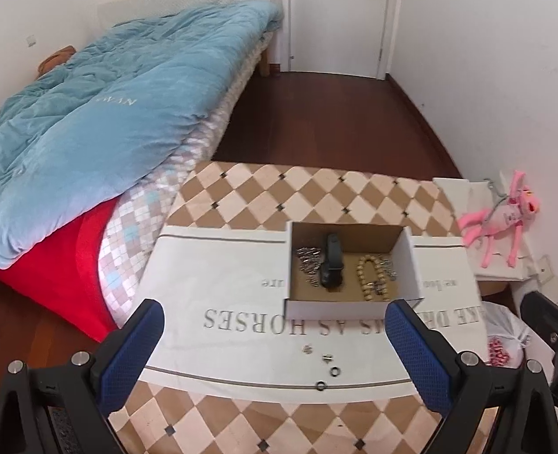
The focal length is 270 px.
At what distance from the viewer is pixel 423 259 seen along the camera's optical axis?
41.7 cm

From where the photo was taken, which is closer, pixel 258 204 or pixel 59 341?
pixel 258 204

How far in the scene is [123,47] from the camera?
3.632 feet

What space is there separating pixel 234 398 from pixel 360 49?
242.8 cm

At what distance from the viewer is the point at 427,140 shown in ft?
4.739

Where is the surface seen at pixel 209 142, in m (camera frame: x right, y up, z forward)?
(-0.179, 0.218, 0.656)

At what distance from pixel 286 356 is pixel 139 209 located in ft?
1.161

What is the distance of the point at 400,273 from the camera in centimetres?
37.5

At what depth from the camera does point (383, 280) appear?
1.270 ft

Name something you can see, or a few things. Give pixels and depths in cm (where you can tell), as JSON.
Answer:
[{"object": "checkered table", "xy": [270, 442], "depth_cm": 25.2}, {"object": "beige bead bracelet", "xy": [369, 277]}, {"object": "black watch", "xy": [331, 262], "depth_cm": 36.2}, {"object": "open cardboard box", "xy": [306, 308], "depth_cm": 32.4}, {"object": "pink plush toy", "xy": [499, 218], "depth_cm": 70.0}, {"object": "white printed cloth", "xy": [226, 275], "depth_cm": 40.3}]

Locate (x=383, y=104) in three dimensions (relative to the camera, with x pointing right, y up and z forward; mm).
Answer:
(765, 878, 1709)

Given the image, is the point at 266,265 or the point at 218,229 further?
the point at 218,229

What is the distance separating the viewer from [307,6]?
158.4 cm

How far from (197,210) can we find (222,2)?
188.7 cm

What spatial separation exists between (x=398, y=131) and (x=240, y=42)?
3.614 ft

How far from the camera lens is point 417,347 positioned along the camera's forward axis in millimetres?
79

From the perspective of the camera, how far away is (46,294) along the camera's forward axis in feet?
1.443

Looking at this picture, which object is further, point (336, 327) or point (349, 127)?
point (349, 127)
